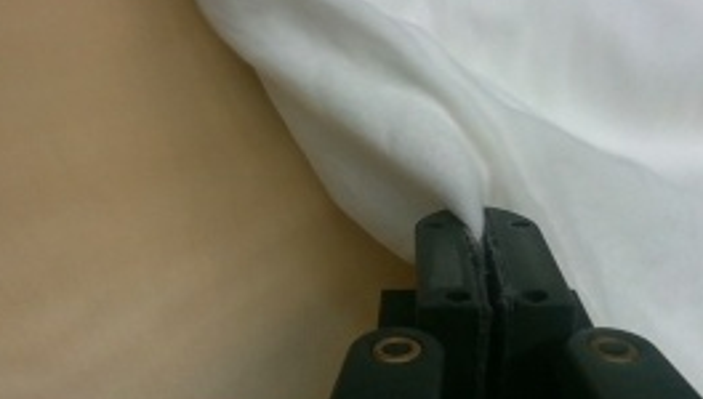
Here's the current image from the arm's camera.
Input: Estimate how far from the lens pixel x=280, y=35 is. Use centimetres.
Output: 15.1
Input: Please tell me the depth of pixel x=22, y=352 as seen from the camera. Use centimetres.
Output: 14.5
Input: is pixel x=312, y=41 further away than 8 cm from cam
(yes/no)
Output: Yes.
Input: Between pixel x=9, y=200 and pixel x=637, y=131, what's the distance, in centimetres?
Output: 17.8
